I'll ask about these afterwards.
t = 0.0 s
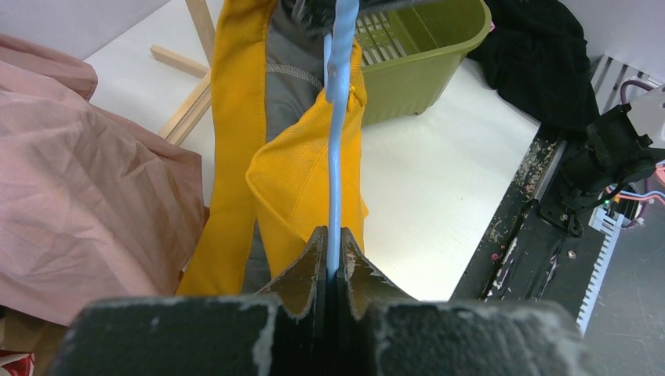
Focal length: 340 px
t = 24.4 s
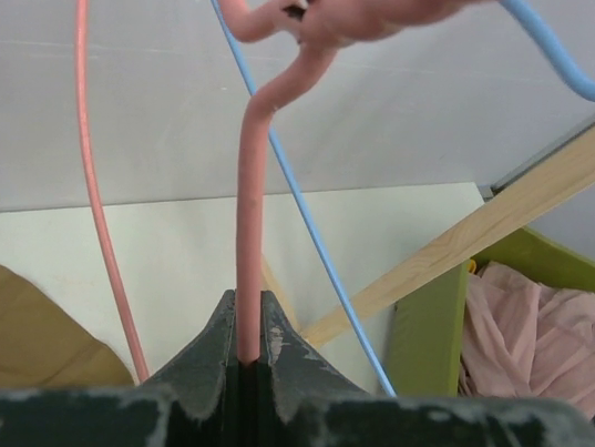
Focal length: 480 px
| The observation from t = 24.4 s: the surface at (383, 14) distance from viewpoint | 7 cm |
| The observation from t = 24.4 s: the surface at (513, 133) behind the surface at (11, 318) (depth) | 28 cm |
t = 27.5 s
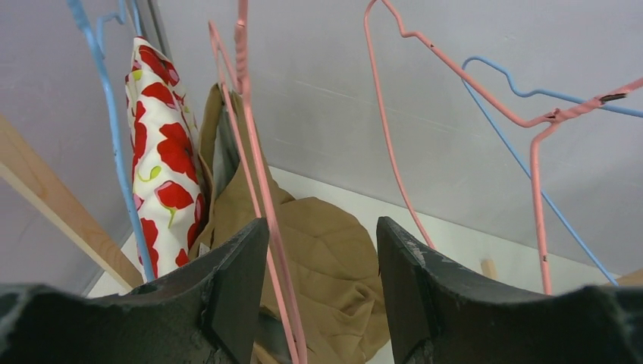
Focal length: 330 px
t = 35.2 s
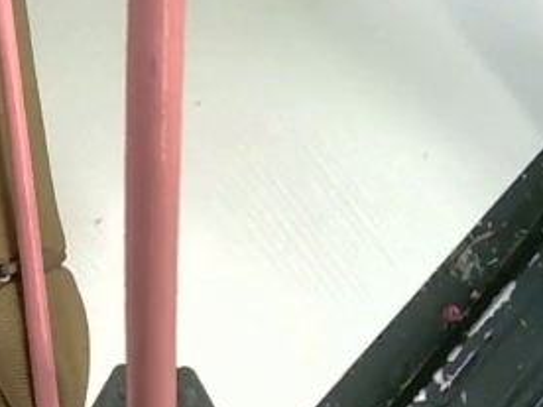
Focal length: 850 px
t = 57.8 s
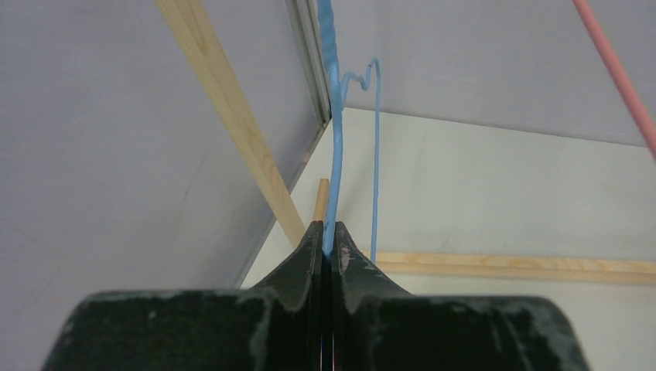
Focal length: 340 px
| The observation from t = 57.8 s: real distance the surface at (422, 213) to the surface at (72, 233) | 41 cm |
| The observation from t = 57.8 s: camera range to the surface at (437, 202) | 49 cm |
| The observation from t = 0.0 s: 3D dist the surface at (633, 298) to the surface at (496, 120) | 32 cm |
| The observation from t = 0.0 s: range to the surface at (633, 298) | 46 cm |
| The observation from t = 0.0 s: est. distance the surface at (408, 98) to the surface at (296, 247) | 39 cm |
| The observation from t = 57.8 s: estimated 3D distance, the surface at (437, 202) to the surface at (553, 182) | 17 cm |
